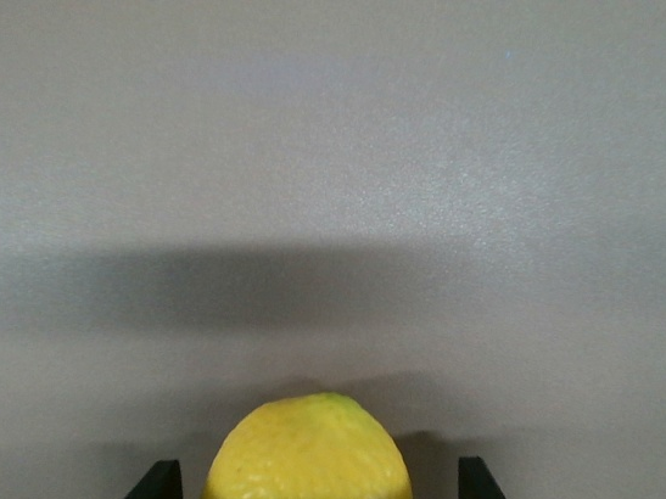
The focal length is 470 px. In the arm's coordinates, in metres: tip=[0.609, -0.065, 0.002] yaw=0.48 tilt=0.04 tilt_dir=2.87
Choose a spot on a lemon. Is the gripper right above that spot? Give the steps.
Lemon: pixel (303, 493)
Where the gripper would land: (321, 465)
Offset right in the picture ≈ 0.000 m
Offset up in the picture ≈ 0.015 m (measured in the arm's xy plane; from this camera angle, the point appears below the landing spot)
Picture right, in the arm's axes = (cos(yaw), sin(yaw)) = (cos(0.48), sin(0.48)) = (0.887, 0.462)
Picture up, in the arm's axes = (-sin(yaw), cos(yaw)) = (-0.462, 0.887)
Move = offset right · picture right + offset up · picture up = 0.000 · (0.887, 0.462) + 0.015 · (-0.462, 0.887) = (-0.007, 0.013) m
Target = tip + move = (0.609, -0.065) + (-0.007, 0.013) = (0.602, -0.052) m
Length of the move = √((-0.007)² + 0.013²) = 0.015 m
Lined up (within 0.02 m)? 0.015 < 0.02, so yes
